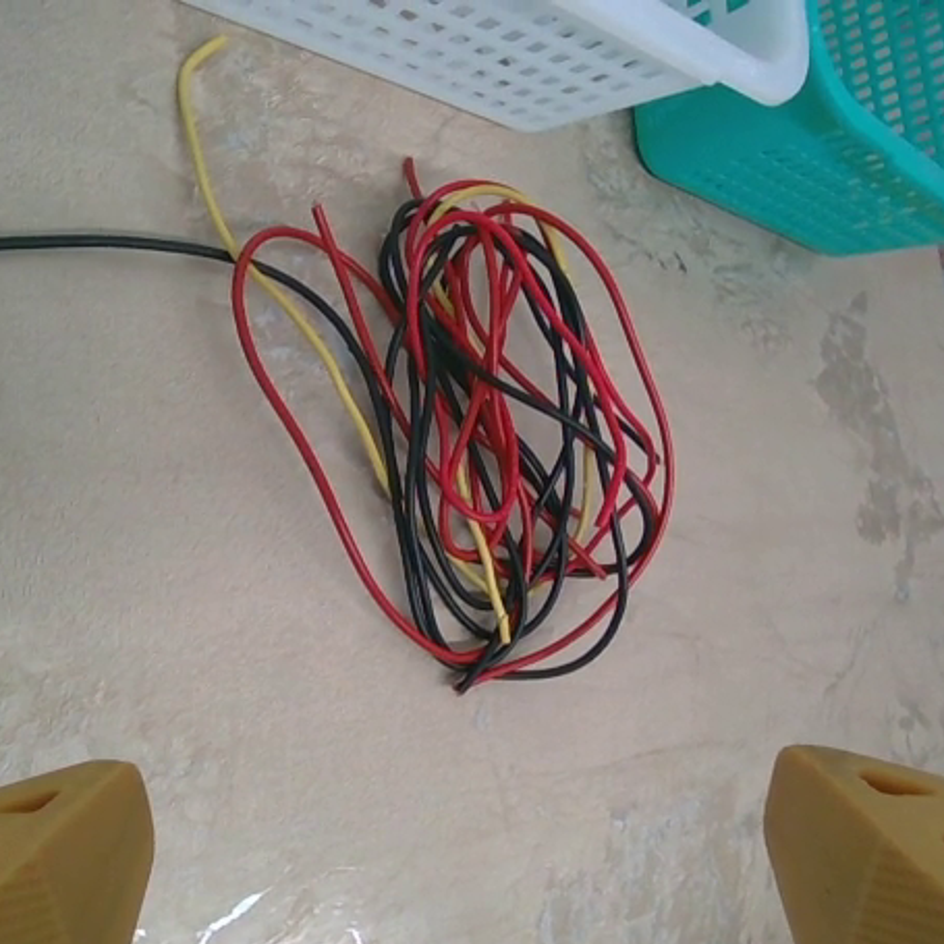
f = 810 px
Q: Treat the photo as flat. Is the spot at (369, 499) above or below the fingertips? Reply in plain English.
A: The spot at (369, 499) appears above the fingertips in the photo.
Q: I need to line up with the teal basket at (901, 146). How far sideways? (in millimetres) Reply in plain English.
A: Approximately 184 mm to the right.
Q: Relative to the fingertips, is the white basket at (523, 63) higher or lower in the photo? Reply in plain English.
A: In the photo, the white basket at (523, 63) appears higher than the fingertips.
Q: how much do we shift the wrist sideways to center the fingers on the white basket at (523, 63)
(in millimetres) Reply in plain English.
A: Approximately 24 mm to the right.
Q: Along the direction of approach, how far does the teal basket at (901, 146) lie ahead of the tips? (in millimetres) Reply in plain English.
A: 288 mm or so.
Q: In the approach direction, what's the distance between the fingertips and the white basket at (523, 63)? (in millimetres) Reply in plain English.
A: That'd be 234 mm.
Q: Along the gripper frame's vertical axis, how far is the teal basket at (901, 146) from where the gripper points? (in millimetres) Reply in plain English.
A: Move 56 mm up.
